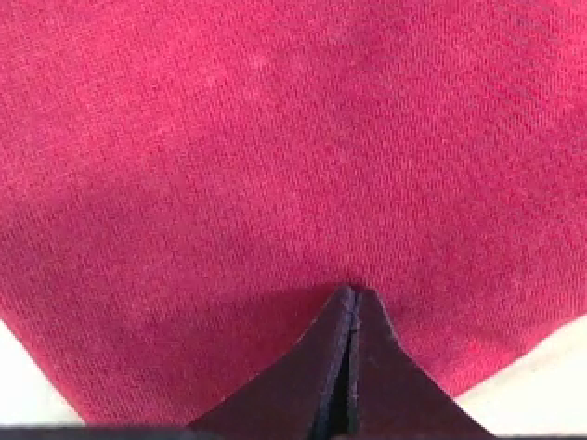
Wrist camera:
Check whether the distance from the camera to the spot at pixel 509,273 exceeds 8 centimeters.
Yes

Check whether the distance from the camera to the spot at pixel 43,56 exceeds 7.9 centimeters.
Yes

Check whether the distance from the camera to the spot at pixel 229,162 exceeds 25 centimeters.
No

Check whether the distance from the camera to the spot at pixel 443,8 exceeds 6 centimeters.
Yes

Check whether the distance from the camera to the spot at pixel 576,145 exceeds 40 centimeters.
No

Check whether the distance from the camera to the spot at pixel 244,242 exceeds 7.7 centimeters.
Yes

